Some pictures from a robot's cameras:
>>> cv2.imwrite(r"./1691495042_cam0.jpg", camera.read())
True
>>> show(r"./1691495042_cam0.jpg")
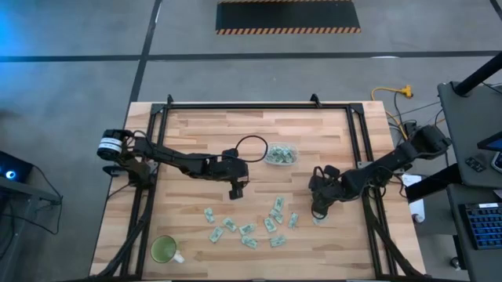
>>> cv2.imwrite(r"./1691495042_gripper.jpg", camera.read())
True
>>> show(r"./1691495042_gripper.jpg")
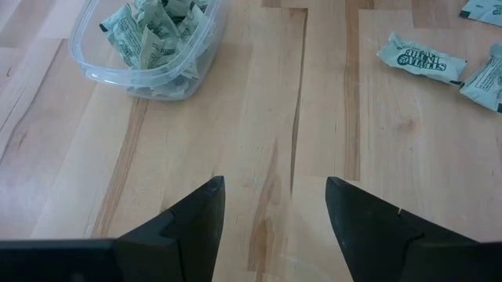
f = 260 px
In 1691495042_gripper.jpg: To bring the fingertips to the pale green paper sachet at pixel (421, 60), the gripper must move 11.6 cm right, 4.9 cm up and 10.2 cm forward.
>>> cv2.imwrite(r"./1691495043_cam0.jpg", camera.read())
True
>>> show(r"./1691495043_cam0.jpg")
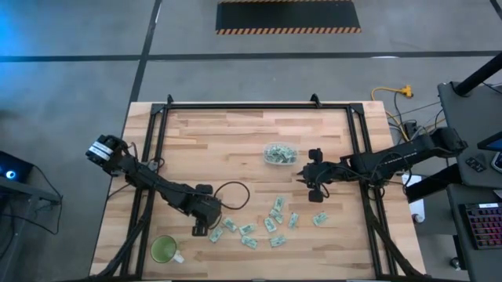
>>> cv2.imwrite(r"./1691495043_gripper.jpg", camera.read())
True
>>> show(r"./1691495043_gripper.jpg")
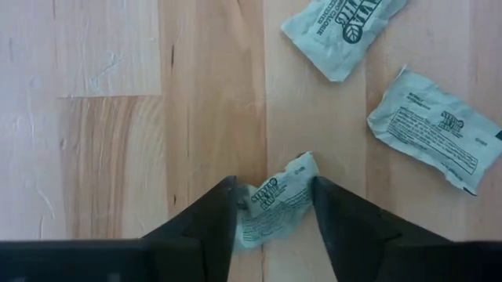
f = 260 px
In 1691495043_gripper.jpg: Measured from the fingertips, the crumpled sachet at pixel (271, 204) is 0.8 cm away.
